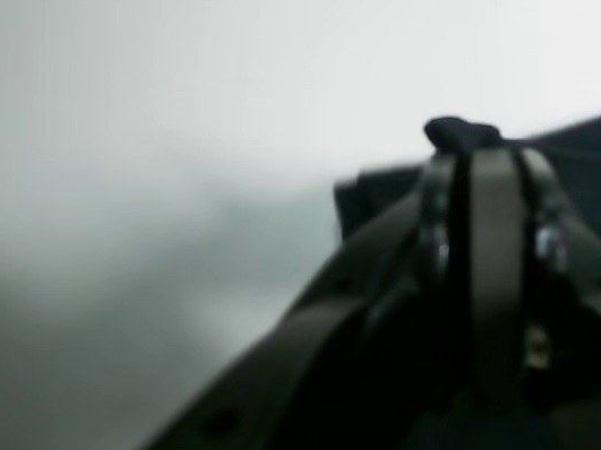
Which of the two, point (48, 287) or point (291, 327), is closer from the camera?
point (291, 327)

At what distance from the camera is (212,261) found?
9.62 inches

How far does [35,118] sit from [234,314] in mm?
117

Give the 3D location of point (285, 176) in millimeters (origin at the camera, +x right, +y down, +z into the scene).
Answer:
(-4, -18, 239)

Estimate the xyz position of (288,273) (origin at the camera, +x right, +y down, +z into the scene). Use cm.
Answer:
(-0.3, 1.7, 23.3)

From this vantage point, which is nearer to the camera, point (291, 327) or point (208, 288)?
point (291, 327)

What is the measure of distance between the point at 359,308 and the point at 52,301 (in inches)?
7.96

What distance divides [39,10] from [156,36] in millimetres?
56

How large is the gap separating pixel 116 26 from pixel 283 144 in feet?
0.298

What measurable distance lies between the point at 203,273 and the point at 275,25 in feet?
0.327

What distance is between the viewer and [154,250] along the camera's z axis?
0.252 metres

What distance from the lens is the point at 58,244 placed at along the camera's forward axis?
26.5 centimetres

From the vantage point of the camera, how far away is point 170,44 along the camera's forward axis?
0.267m

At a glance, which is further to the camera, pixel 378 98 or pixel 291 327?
pixel 378 98

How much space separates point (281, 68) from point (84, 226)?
9.5cm

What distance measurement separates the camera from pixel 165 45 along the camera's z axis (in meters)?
0.268

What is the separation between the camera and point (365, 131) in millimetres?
231

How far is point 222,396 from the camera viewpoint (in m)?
0.073

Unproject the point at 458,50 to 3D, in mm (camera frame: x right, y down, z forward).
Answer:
(59, -66, 224)

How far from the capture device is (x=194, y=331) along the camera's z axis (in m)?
0.243

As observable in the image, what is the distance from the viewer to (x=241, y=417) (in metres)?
0.069
